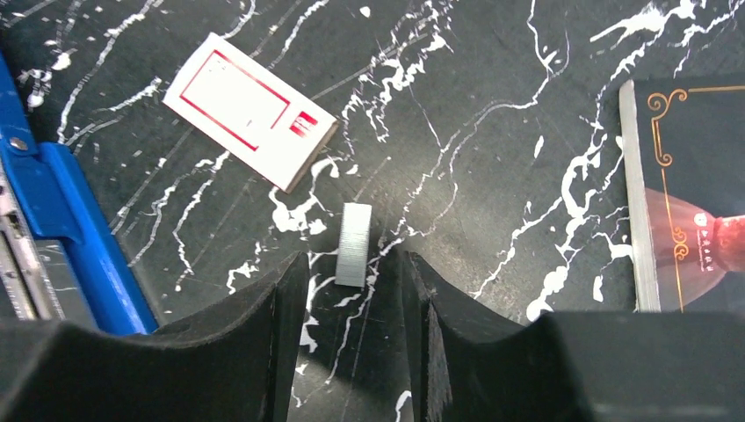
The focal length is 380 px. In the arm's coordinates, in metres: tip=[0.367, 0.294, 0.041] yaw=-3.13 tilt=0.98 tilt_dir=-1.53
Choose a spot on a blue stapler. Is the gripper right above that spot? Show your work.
Blue stapler: at (66, 274)
Going straight down, the gripper lands at: (357, 259)
Gap right in the image: about -0.118 m
Gap up in the image: about -0.006 m
Image right, in the arm's axes = (cos(yaw), sin(yaw)) = (cos(-3.13), sin(-3.13)) = (-1.000, -0.012)
Image up, in the arm's axes = (-sin(yaw), cos(yaw)) = (0.012, -1.000)
Move = gap right * image right + gap up * image up = -0.118 * (-1.000, -0.012) + (-0.006) * (0.012, -1.000) = (0.118, 0.007) m
Target = tip + move = (0.367, 0.294) + (0.118, 0.007) = (0.485, 0.301) m
Length of the move = sqrt(0.118^2 + 0.007^2) = 0.118 m
Lined up (within 0.02 m)? 0.118 >= 0.02, so no
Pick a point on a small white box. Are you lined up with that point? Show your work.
Small white box: at (234, 100)
Going straight down, the gripper lands at: (357, 259)
Gap right in the image: about -0.052 m
Gap up in the image: about 0.070 m
Image right, in the arm's axes = (cos(yaw), sin(yaw)) = (cos(-3.13), sin(-3.13)) = (-1.000, -0.012)
Image up, in the arm's axes = (-sin(yaw), cos(yaw)) = (0.012, -1.000)
Move = gap right * image right + gap up * image up = -0.052 * (-1.000, -0.012) + 0.070 * (0.012, -1.000) = (0.053, -0.069) m
Target = tip + move = (0.367, 0.294) + (0.053, -0.069) = (0.420, 0.225) m
Length of the move = sqrt(0.053^2 + (-0.069)^2) = 0.087 m
Lined up (within 0.02 m)? 0.087 >= 0.02, so no
